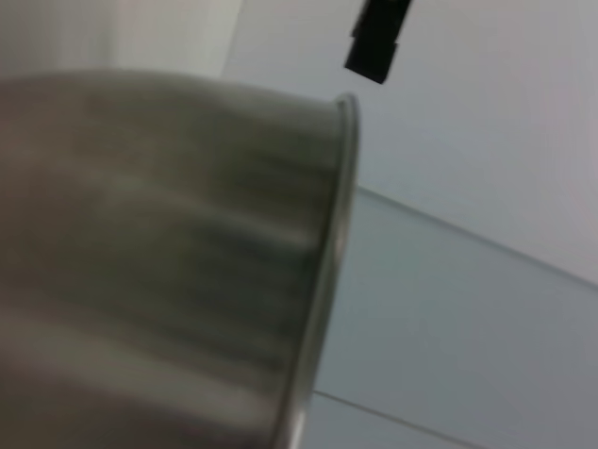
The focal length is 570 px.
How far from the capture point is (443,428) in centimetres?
58.1

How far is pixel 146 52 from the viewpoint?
0.32 metres

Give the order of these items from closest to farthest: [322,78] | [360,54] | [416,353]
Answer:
[360,54]
[416,353]
[322,78]

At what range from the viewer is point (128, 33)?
27.1 centimetres

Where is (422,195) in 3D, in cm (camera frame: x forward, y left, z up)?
(83.4, -18.0, 4.2)

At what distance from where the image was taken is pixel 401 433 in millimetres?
559

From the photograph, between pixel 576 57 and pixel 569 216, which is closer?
pixel 576 57

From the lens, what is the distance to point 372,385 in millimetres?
588

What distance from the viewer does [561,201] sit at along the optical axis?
0.80m

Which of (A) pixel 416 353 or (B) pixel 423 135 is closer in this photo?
(A) pixel 416 353

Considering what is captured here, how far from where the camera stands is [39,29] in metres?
0.18

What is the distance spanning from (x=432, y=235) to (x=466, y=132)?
153 mm

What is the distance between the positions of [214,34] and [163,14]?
8.17 inches

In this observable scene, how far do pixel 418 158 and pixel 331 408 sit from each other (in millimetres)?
393

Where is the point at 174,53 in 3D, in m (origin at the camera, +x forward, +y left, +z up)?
(0.385, 0.083, 0.114)

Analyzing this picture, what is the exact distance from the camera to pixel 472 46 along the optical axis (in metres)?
0.70

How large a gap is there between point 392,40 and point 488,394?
511 millimetres

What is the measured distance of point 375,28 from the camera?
23.5 centimetres

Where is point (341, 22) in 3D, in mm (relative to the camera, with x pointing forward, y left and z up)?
(717, -54, 253)

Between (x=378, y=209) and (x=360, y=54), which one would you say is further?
(x=378, y=209)

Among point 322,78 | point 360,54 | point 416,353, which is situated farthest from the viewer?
point 322,78

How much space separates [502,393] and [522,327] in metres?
0.13

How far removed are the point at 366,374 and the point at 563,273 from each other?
43.2cm
